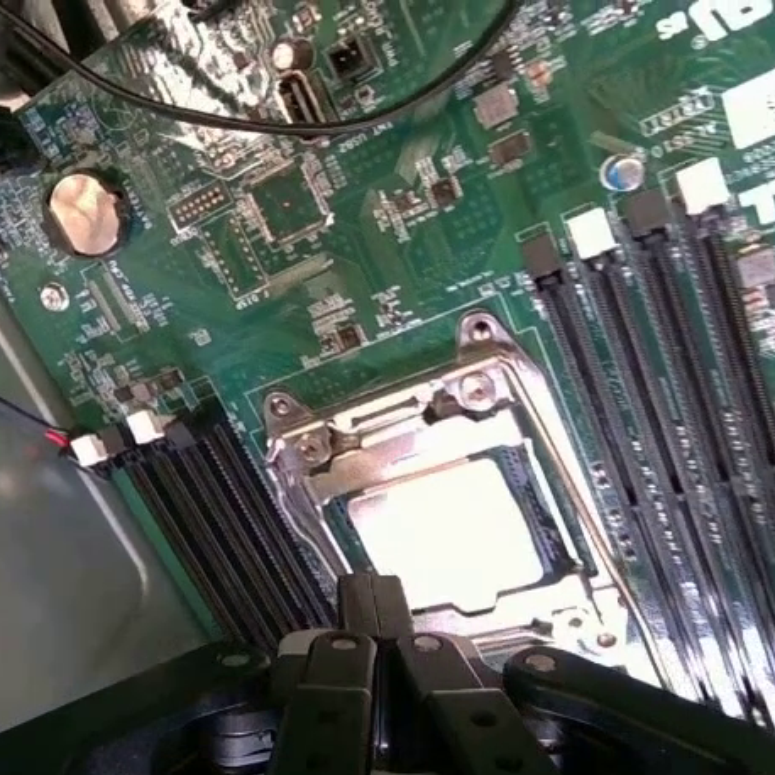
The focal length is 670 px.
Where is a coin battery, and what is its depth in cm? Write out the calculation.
Pixel: (85, 210)
Edge pixels: (86, 170), (86, 256)
Apparent size = 256 - 170 = 86 px
True size ≈ 2.1 cm
Depth = focal length × true size / apparent size = 670 × 2.1 / 86 = 16.4 cm
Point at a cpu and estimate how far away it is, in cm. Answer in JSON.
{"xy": [450, 533], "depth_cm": 17.4}
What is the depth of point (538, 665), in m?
0.102
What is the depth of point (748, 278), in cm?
13.9
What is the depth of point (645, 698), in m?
0.093
